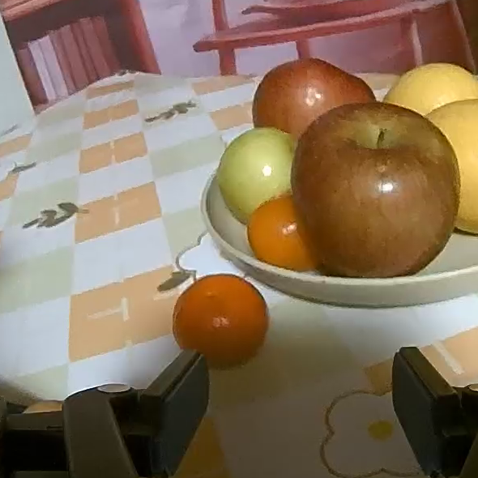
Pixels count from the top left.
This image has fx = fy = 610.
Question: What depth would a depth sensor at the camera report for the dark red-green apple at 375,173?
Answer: About 19.6 centimeters

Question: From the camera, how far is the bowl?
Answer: About 20.7 centimeters

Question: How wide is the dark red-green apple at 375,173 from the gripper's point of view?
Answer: About 6.0 centimeters

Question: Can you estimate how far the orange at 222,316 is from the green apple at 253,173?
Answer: About 8.5 centimeters

